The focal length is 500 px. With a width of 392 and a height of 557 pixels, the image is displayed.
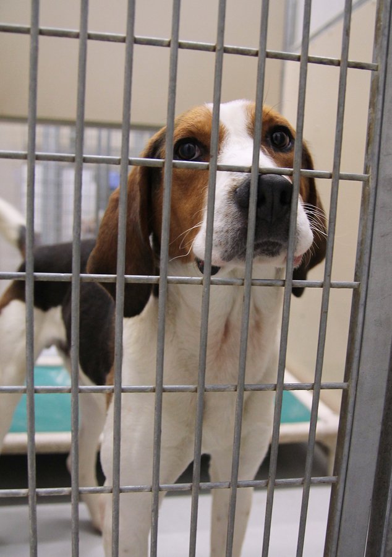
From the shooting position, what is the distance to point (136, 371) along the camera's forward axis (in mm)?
1116

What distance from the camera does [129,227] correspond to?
108 centimetres

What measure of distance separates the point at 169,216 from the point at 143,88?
81.1 inches

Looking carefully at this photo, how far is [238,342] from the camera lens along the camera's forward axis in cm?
114

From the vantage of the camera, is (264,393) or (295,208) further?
(264,393)

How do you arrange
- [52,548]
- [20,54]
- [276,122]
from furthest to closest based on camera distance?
[20,54] → [52,548] → [276,122]

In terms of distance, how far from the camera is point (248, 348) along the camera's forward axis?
1132 mm

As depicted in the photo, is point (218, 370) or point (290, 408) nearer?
point (218, 370)

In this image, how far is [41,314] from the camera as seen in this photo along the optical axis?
173cm

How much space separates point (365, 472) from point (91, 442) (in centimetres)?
129

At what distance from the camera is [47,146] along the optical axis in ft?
10.6

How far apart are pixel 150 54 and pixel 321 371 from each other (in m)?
2.19

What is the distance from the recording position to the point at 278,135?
113 cm

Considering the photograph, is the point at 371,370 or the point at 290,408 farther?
the point at 290,408

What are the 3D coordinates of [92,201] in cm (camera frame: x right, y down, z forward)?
(-69, -51, 331)

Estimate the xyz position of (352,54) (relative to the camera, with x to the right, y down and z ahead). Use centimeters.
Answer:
(63, -90, 201)

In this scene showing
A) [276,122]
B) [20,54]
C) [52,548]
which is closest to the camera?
[276,122]

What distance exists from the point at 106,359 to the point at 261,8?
3.43 ft

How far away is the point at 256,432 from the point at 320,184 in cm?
132

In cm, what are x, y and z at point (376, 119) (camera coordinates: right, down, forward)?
(26, -23, 72)

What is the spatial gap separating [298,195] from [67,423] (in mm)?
1987

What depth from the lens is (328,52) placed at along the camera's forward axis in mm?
2357

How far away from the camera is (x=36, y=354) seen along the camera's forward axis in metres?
1.82
